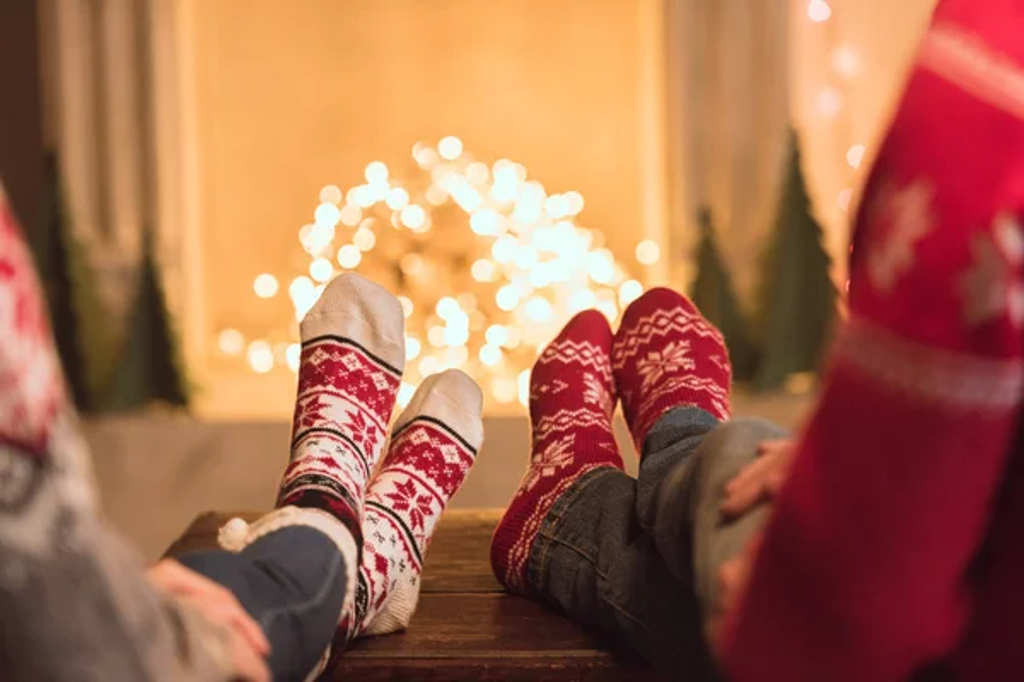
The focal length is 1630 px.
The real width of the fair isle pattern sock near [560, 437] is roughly 8 centimetres.
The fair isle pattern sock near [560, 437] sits 131 centimetres from the camera.
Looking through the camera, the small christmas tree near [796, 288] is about 222 centimetres away.
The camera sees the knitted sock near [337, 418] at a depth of 121 centimetres.
